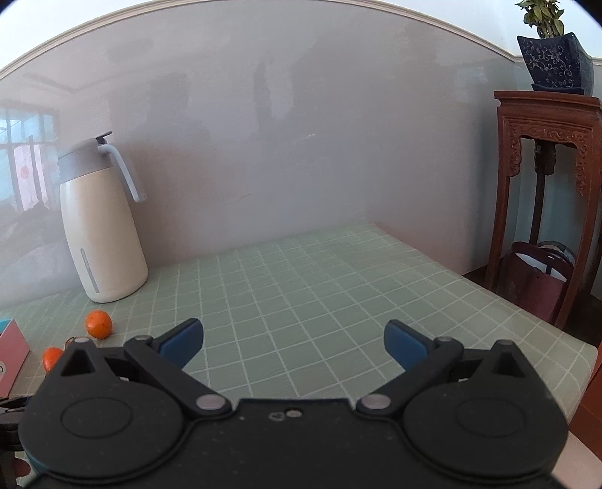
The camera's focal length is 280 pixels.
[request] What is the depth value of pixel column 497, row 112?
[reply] Roughly 50.9 centimeters
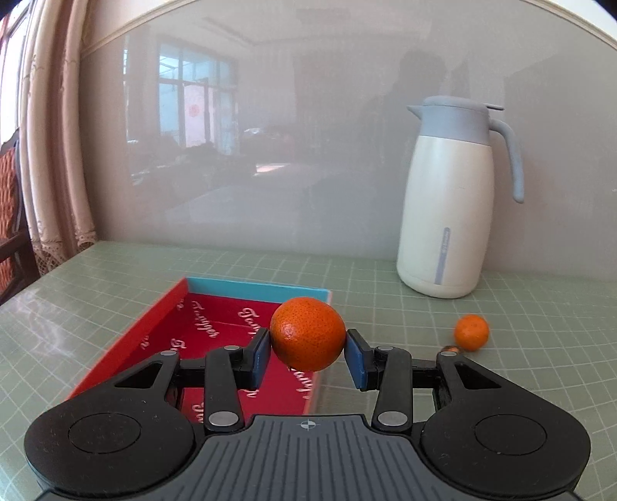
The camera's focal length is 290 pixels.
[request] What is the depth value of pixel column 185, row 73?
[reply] Roughly 43.6 centimeters
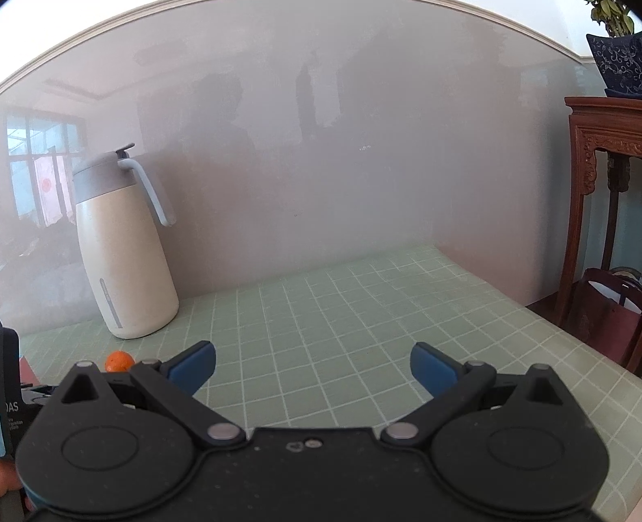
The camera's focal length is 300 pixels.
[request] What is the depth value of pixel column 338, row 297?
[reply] Roughly 42.5 centimeters
